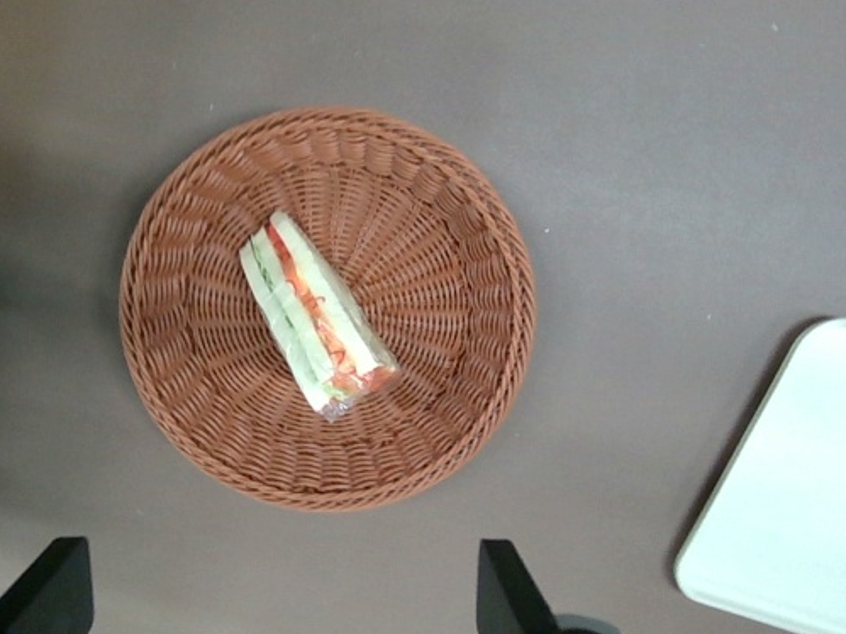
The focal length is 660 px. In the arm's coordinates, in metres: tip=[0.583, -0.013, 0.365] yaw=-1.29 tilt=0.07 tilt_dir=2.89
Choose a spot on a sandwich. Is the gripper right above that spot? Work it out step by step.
Sandwich: at (312, 331)
Going straight down, the gripper lands at: (330, 331)
Offset right in the picture ≈ -0.012 m
Offset up in the picture ≈ -0.001 m
Picture right, in the arm's axes = (cos(yaw), sin(yaw)) = (cos(-1.29), sin(-1.29)) = (0.277, -0.961)
Picture up, in the arm's axes = (-sin(yaw), cos(yaw)) = (0.961, 0.277)
Move = offset right · picture right + offset up · picture up = -0.012 · (0.277, -0.961) + (-0.001) · (0.961, 0.277) = (-0.004, 0.011) m
New position = tip + move = (0.583, -0.013) + (-0.004, 0.011) = (0.579, -0.002) m
Length of the move = √((-0.004)² + 0.011²) = 0.012 m
Lined up (within 0.02 m)? 0.012 < 0.02, so yes
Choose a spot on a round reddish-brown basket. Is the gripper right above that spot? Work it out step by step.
Round reddish-brown basket: at (182, 380)
Going straight down, the gripper lands at: (330, 331)
Offset right in the picture ≈ -0.118 m
Offset up in the picture ≈ -0.056 m
Picture right, in the arm's axes = (cos(yaw), sin(yaw)) = (cos(-1.29), sin(-1.29)) = (0.277, -0.961)
Picture up, in the arm's axes = (-sin(yaw), cos(yaw)) = (0.961, 0.277)
Move = offset right · picture right + offset up · picture up = -0.118 · (0.277, -0.961) + (-0.056) · (0.961, 0.277) = (-0.087, 0.098) m
New position = tip + move = (0.583, -0.013) + (-0.087, 0.098) = (0.496, 0.085) m
Length of the move = √((-0.087)² + 0.098²) = 0.131 m
Lined up (within 0.02 m)? 0.131 ≥ 0.02, so no
